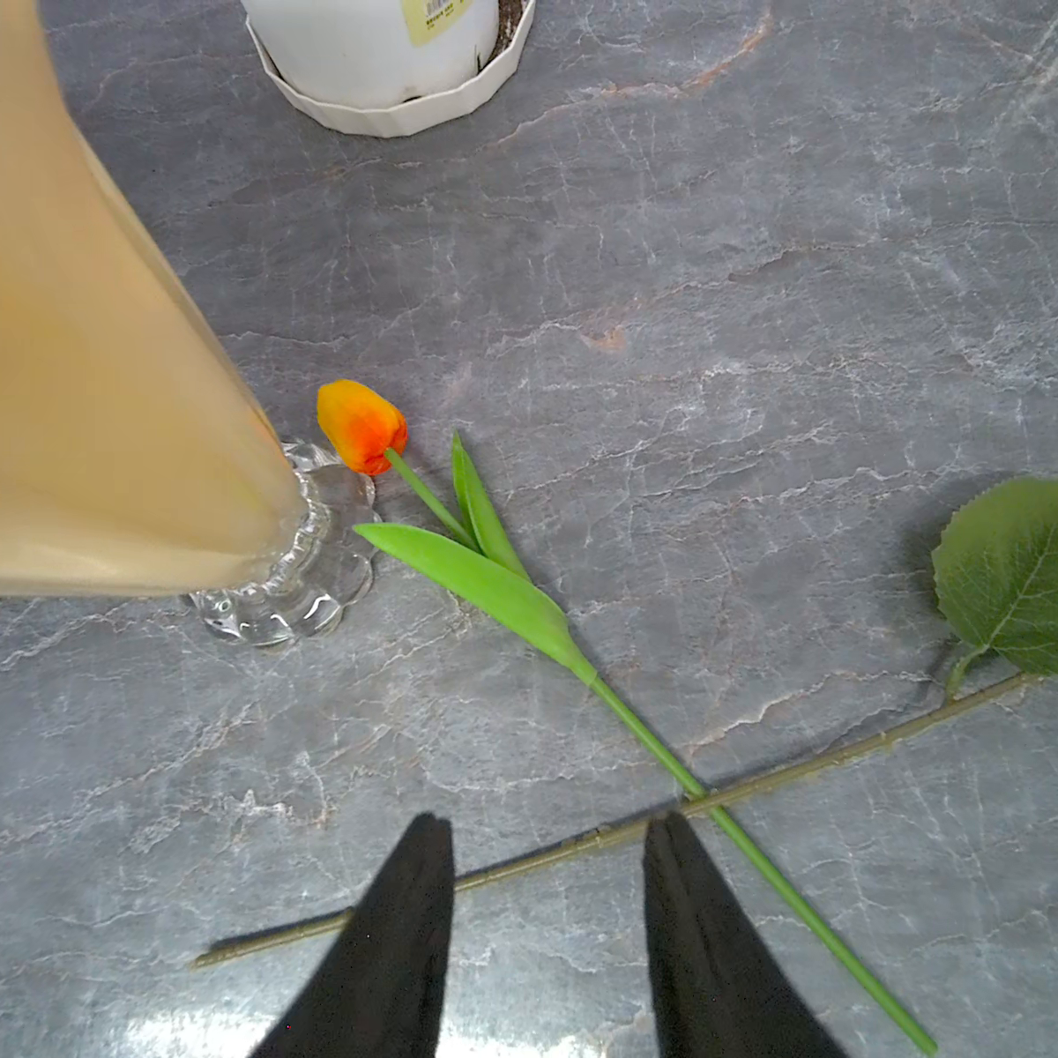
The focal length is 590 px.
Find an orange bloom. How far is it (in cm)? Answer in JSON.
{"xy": [364, 424], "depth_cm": 25.5}
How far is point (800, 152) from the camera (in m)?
0.32
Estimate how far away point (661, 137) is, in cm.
32.5
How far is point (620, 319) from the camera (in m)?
0.29
